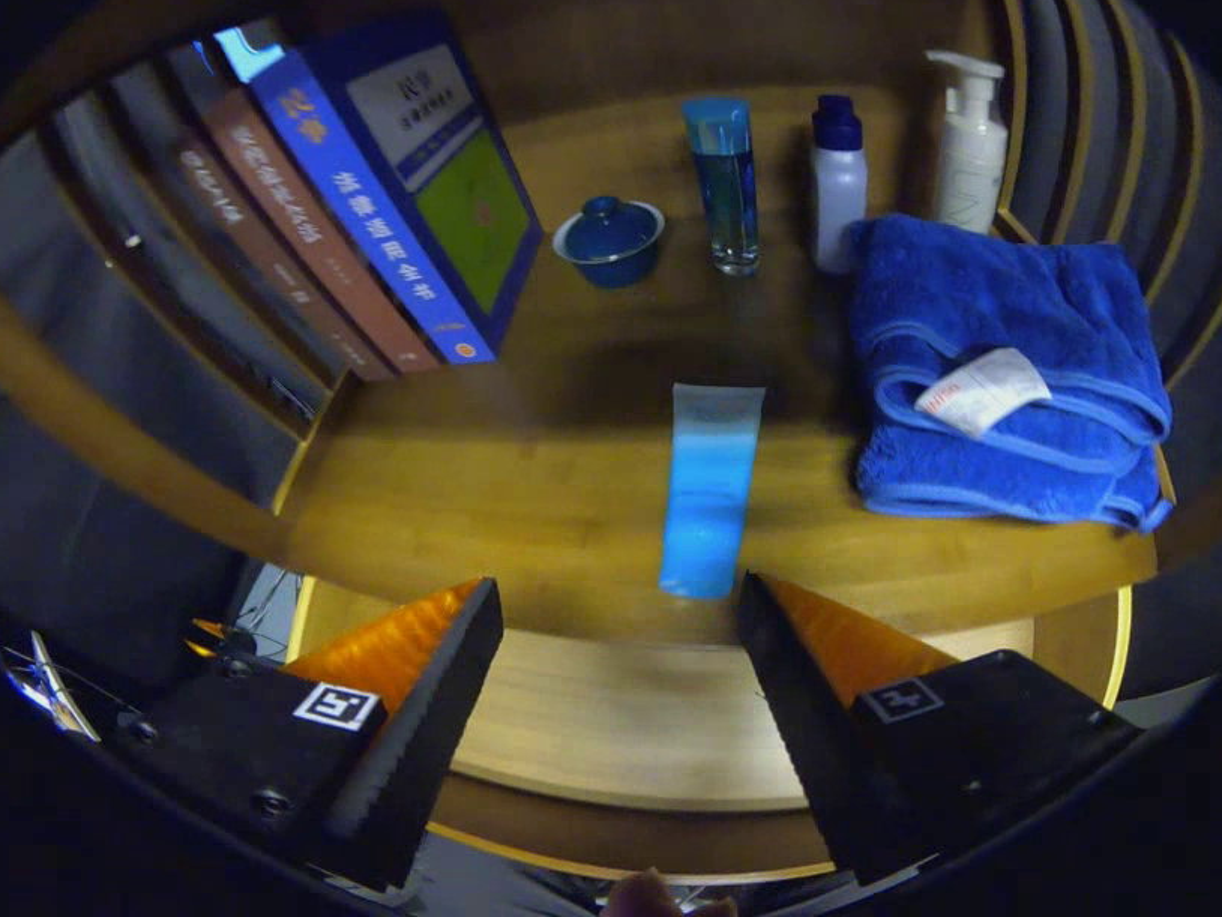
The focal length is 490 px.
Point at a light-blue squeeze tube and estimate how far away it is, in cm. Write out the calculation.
Pixel: (719, 411)
Edges: (670, 488), (746, 494)
Span in pixels = √((746 - 670)² + (494 - 488)²) = 76 px
Actual span ≈ 3.9 cm
Distance = focal length × actual span / span in pixels = 490 × 3.9 / 76 = 25.1 cm
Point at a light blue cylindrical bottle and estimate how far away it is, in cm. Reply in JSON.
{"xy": [712, 116], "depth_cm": 22.5}
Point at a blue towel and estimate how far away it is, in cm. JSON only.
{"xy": [966, 291], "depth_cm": 18.3}
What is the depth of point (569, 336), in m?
0.339
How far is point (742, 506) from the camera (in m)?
0.231
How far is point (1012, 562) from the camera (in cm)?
16.8
